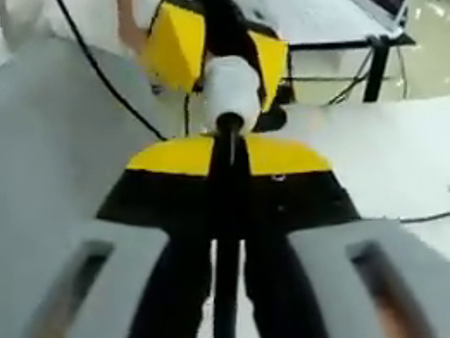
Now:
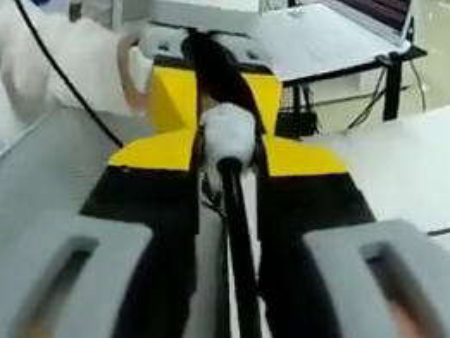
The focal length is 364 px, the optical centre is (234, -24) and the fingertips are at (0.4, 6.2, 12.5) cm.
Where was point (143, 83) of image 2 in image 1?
[148, 19]
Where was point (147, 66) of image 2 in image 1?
[154, 1]
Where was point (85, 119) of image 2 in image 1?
[75, 53]
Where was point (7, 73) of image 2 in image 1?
out of view
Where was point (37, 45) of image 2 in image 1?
out of view
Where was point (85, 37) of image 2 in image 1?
out of view
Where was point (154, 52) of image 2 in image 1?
out of view
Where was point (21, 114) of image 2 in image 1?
[9, 37]
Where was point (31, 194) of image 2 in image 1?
[11, 123]
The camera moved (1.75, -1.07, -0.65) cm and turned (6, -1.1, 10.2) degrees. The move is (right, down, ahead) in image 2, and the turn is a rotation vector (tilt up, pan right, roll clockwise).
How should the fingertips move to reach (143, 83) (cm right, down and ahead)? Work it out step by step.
Same point in image 1: (148, 19)
Lens distortion: too large to triangulate
Depth by eye ≈ 19.0 cm
Right of the camera ≈ -5.0 cm
Down from the camera ≈ 5.9 cm
From the fingertips = (right, down, depth) − fingertips = (-5.0, 5.9, 19.0) − (0.4, 6.2, 12.5) = (-5.4, -0.3, 6.5) cm
Would closing now pinch that exact spot? no
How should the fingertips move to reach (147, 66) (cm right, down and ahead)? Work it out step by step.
Same point in image 1: (154, 1)
Lens distortion: too large to triangulate
Depth by eye ≈ 19.3 cm
Right of the camera ≈ -4.8 cm
Down from the camera ≈ 5.0 cm
From the fingertips = (right, down, depth) − fingertips = (-4.8, 5.0, 19.3) − (0.4, 6.2, 12.5) = (-5.2, -1.2, 6.8) cm
Would closing now pinch that exact spot? no
